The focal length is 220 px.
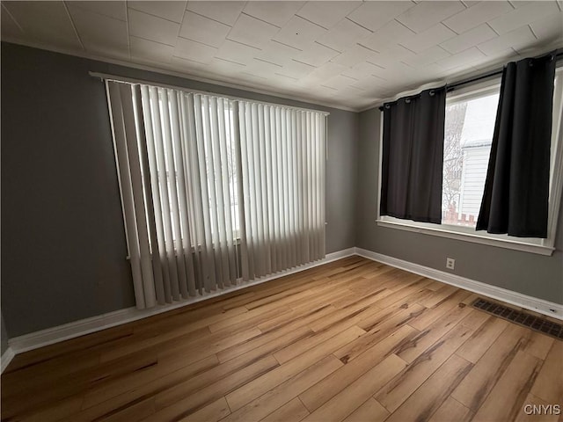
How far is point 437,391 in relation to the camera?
132cm

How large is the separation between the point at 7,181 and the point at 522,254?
4484 millimetres

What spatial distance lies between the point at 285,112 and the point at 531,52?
7.60 ft

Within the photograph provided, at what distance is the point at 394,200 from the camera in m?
3.09

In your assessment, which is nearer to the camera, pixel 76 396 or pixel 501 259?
pixel 76 396

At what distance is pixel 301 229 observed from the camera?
3.07 m

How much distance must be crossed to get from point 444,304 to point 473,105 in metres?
2.17

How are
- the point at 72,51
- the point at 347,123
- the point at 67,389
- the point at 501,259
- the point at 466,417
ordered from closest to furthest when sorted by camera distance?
the point at 466,417 → the point at 67,389 → the point at 72,51 → the point at 501,259 → the point at 347,123

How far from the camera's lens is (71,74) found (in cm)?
176

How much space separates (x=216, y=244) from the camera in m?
2.43

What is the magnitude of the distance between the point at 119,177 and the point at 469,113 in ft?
12.0

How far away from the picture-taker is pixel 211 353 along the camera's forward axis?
5.53 ft

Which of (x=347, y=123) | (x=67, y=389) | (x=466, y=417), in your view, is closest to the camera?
(x=466, y=417)

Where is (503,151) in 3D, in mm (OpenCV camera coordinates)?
(2100, -561, 2051)

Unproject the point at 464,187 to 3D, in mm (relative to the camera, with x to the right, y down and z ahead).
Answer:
(2097, -268, 2492)

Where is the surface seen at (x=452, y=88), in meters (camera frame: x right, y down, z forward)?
(1.92, -1.38, 2.44)

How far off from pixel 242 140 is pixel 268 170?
18.7 inches

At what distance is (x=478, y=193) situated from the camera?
2.39 metres

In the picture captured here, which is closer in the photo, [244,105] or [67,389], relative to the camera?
[67,389]

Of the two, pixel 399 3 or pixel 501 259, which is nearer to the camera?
pixel 399 3

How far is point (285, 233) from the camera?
293 centimetres

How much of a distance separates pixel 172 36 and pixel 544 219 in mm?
3464

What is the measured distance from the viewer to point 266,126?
2.62 m
